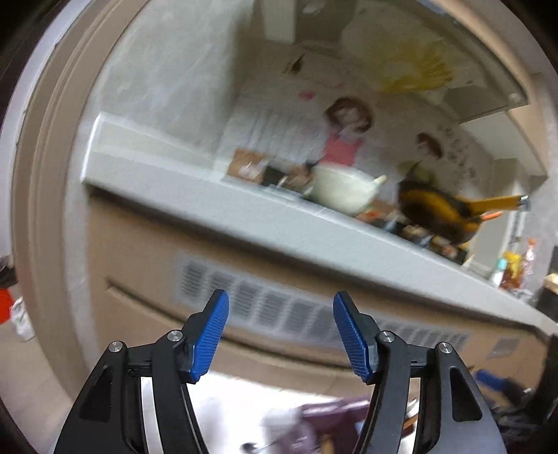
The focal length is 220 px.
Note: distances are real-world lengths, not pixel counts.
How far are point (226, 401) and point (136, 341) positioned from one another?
208mm

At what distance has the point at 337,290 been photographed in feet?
0.896

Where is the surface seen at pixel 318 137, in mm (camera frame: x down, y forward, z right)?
(-385, 769, 152)

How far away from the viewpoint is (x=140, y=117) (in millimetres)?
307

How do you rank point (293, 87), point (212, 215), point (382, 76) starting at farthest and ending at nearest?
point (293, 87) → point (382, 76) → point (212, 215)

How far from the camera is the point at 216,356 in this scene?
12.04 inches

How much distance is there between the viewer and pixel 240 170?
0.804 m

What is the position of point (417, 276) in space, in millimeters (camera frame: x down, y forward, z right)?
(54, 240, 184)

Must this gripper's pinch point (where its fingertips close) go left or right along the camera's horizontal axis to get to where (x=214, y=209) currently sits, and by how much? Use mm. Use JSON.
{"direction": "left", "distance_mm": 72}

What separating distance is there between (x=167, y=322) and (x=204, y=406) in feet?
0.502

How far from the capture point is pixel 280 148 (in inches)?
30.86

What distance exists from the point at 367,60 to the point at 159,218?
2.938 feet

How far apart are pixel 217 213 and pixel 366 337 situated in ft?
0.658

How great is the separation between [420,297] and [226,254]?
0.975 feet

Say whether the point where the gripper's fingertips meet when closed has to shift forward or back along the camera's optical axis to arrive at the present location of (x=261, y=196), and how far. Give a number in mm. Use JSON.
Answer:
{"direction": "forward", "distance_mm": 96}

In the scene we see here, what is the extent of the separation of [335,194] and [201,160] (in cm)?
52.2

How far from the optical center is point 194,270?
274 mm

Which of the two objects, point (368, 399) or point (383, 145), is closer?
point (368, 399)

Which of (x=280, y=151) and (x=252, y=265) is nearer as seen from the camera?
(x=252, y=265)

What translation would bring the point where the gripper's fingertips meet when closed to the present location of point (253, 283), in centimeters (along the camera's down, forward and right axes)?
(2.6, 14.3, -3.4)

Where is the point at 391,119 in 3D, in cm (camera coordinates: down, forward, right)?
(-49.9, 73.2, 47.9)

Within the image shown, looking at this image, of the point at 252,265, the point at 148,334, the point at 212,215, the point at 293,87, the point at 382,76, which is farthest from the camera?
the point at 293,87

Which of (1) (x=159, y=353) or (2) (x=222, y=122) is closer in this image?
(1) (x=159, y=353)

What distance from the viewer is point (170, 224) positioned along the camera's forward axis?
266 millimetres

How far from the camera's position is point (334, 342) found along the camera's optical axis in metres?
0.289

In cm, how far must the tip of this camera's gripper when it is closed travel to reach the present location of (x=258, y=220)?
11.6

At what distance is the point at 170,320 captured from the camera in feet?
0.991
